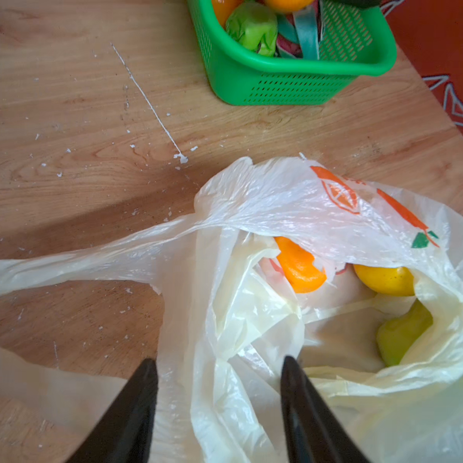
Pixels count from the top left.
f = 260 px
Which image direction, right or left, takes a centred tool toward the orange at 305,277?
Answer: right
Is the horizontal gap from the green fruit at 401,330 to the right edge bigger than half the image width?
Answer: no
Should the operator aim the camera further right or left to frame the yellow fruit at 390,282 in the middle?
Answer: right
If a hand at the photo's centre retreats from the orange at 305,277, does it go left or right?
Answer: left
